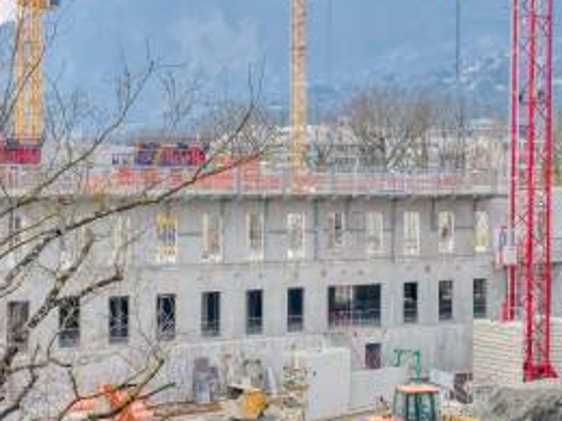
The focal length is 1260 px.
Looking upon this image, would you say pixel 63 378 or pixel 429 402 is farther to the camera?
pixel 63 378

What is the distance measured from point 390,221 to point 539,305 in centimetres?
653

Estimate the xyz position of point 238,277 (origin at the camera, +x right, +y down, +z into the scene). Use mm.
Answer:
(-1474, 2361, 44532)

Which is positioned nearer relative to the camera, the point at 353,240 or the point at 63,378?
the point at 63,378

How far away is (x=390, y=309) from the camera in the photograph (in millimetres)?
47639

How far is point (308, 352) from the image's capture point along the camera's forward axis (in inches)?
1565

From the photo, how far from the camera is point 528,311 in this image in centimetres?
4461

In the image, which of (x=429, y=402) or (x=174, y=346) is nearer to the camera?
(x=429, y=402)

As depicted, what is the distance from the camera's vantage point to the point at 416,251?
49045 mm

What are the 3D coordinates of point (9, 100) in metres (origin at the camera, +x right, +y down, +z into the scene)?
(-2.37, -0.96, 11.23)

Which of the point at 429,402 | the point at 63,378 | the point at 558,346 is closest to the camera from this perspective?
the point at 429,402

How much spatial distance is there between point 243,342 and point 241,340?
142mm

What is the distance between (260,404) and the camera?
39348 millimetres

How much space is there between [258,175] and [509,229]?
10.1 m

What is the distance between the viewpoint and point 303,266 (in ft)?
151

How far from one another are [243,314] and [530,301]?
10.3 m

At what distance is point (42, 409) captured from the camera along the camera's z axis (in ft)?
126

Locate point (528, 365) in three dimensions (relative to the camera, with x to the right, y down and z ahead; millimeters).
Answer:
(8789, 5527, 44371)

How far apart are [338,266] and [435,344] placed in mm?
5090

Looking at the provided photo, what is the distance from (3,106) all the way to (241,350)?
33.2m

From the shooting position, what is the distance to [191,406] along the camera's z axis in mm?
41245

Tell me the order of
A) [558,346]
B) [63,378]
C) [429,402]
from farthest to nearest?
[558,346]
[63,378]
[429,402]

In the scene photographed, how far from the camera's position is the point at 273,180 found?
45937mm
